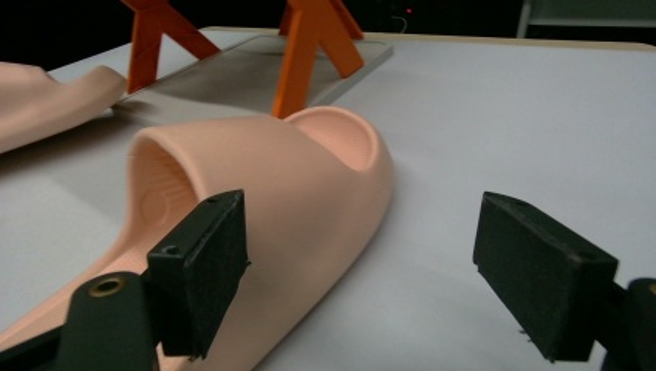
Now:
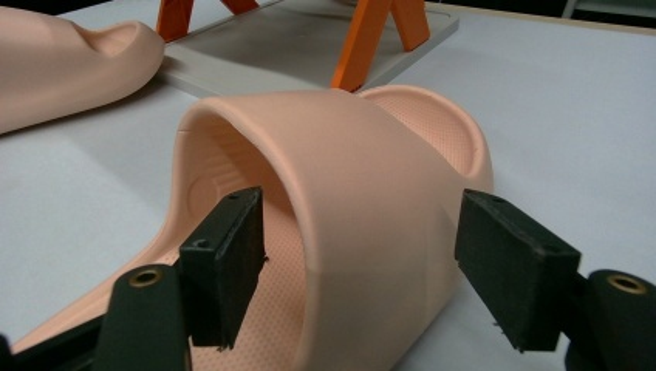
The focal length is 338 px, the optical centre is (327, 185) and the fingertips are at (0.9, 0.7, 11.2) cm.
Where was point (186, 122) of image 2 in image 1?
[132, 149]
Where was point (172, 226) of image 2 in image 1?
[126, 235]
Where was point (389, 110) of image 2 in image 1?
[307, 128]
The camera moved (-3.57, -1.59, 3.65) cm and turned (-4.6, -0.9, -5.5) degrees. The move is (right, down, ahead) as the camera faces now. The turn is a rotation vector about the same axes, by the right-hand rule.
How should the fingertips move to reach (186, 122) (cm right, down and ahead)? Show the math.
In image 1: (132, 149)
Lens distortion: small
With the camera's turn undone = (132, 149) rotated by (4.6, 0.9, 5.5) degrees = (142, 103)
Shift in x = 142 - 186 = -44 px
Pixels from centre = 142 - 327 = -185 px
Depth = (focal length · move right - pixels from centre · move ahead) / shift = (338 · (-3.57) - (-185) · 3.65) / (-44) = (-1206.66 - (-675.25)) / (-44) = -531.41 / (-44) = 12.1 cm
Right of the camera = (x - centre x) · depth / focal length = (186 - 327) · 12.1 / 338 = -5.0 cm
Down from the camera = (y - centre y) · depth / focal length = (122 - 185) · 12.1 / 338 = -2.3 cm
Offset = (right, down, depth) - fingertips = (-5.0, -2.3, 12.1) - (0.9, 0.7, 11.2) = (-5.9, -3.0, 0.9) cm
Would closing now pinch that exact spot? no
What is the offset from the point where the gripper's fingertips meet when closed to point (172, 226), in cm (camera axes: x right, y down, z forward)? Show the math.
In image 1: (126, 235)
Lens distortion: small
With the camera's turn undone = (126, 235) rotated by (4.6, 0.9, 5.5) degrees = (132, 188)
Shift in x = 132 - 172 = -40 px
Pixels from centre = 132 - 327 = -195 px
Depth = (focal length · move right - pixels from centre · move ahead) / shift = (338 · (-3.57) - (-195) · 3.65) / (-40) = (-1206.66 - (-711.75)) / (-40) = -494.91 / (-40) = 12.4 cm
Right of the camera = (x - centre x) · depth / focal length = (172 - 327) · 12.4 / 338 = -5.7 cm
Down from the camera = (y - centre y) · depth / focal length = (226 - 185) · 12.4 / 338 = 1.5 cm
Offset = (right, down, depth) - fingertips = (-5.7, 1.5, 12.4) - (0.9, 0.7, 11.2) = (-6.6, 0.8, 1.2) cm
Would closing now pinch that exact spot? no
